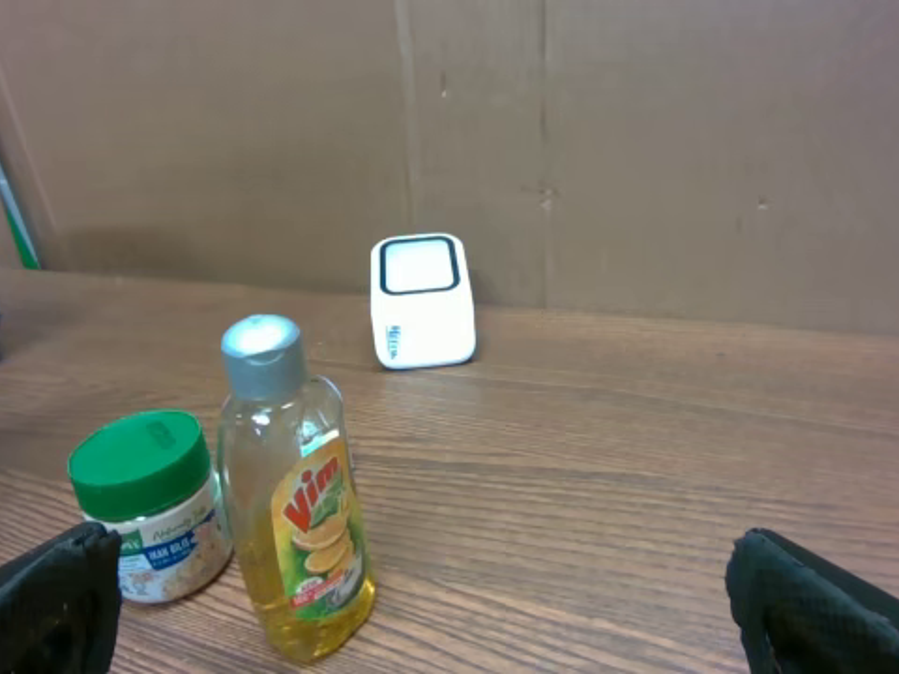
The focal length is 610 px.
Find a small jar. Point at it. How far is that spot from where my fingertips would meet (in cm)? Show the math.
Where the fingertips would meet: at (439, 557), depth ≈ 9.5 cm
Small jar: at (139, 467), depth ≈ 29.8 cm
Forward = object depth - fingertip depth = 29.8 - 9.5 = 20.3 cm
Right of the fingertips ≈ -14.8 cm
Down from the fingertips ≈ 3.1 cm
Total distance = √(forward² + right² + down²) = √(20.3² + (-14.8)² + 3.1²) = 25.3 cm
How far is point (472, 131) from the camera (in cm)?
60.0
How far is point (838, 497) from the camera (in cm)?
35.9
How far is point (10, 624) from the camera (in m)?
0.07
